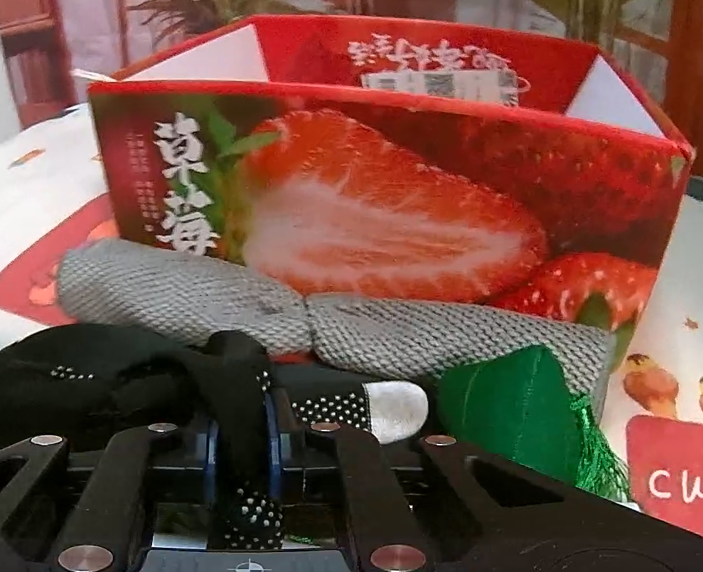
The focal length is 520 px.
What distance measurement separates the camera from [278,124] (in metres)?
0.23

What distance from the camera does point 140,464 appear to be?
0.08 meters

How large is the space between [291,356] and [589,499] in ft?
0.63

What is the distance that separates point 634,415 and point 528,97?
0.26m

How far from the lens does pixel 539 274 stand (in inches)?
9.32

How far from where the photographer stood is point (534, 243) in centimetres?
22.9

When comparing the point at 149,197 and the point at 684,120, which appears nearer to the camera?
the point at 149,197

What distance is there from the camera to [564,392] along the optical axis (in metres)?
0.18

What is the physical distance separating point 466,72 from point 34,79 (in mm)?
824

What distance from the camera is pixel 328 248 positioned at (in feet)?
0.86

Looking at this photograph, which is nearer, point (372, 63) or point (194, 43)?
point (194, 43)

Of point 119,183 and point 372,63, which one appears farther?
point 372,63

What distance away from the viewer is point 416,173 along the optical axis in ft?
0.74

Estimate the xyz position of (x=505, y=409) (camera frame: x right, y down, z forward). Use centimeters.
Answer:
(5.3, 4.1, 17.2)

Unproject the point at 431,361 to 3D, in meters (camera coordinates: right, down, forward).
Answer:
(0.035, 0.033, 0.230)

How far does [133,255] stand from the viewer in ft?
0.88

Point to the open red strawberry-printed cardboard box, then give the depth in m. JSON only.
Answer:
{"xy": [382, 201], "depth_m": 0.239}

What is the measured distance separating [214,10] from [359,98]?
0.58 m

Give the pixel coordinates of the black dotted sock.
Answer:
(98,393)
